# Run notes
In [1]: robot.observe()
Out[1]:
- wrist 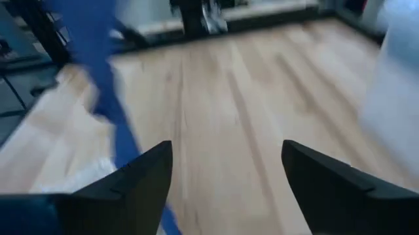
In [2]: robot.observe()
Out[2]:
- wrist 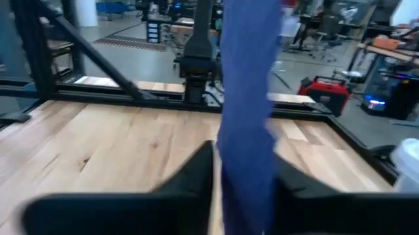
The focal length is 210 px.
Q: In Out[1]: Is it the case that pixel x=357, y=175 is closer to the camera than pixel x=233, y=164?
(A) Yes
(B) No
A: (A) Yes
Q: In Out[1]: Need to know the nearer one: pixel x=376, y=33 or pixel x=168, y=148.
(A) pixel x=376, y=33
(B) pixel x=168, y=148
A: (B) pixel x=168, y=148
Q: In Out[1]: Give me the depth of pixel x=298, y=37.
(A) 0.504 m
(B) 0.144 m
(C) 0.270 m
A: (A) 0.504 m
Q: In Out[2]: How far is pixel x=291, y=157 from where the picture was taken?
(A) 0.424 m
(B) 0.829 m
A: (A) 0.424 m
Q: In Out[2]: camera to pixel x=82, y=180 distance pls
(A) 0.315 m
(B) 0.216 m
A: (A) 0.315 m
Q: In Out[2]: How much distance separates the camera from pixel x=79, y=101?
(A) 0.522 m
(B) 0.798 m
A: (A) 0.522 m
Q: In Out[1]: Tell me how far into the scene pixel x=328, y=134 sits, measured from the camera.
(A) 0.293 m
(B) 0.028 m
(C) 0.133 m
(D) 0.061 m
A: (A) 0.293 m
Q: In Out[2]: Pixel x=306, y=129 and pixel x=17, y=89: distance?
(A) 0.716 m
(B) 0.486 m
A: (A) 0.716 m
